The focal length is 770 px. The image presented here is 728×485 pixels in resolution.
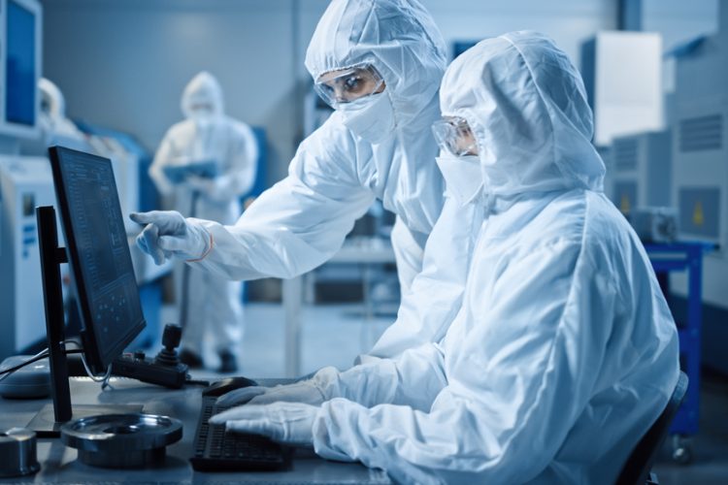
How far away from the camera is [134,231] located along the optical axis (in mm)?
3824

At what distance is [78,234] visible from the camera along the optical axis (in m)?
0.97

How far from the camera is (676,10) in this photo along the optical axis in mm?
6258

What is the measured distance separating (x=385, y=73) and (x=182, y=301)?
2.90 metres

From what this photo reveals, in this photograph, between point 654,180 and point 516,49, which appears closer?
point 516,49

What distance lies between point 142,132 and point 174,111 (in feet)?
1.03

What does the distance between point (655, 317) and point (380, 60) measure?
78cm

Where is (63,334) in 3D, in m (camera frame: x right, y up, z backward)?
(-0.42, -0.13, -1.09)

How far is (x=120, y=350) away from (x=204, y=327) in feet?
10.2

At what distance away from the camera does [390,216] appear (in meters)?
6.02

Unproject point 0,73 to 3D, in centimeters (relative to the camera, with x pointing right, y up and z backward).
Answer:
(-120, 56, -255)

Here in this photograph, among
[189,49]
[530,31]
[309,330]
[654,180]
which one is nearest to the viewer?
[530,31]

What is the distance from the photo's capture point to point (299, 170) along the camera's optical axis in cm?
177

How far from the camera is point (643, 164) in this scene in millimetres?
4031

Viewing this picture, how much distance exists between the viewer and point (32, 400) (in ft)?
4.10

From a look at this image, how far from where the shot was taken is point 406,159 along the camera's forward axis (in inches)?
65.7

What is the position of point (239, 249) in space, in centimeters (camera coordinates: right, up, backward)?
(-26, -2, -160)

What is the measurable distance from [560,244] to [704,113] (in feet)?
9.88

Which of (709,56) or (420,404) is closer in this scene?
(420,404)

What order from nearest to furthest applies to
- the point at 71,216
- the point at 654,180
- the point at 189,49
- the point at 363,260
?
1. the point at 71,216
2. the point at 363,260
3. the point at 654,180
4. the point at 189,49

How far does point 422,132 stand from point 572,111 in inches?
25.0

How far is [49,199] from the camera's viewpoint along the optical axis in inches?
112

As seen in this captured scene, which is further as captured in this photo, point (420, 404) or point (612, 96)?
point (612, 96)
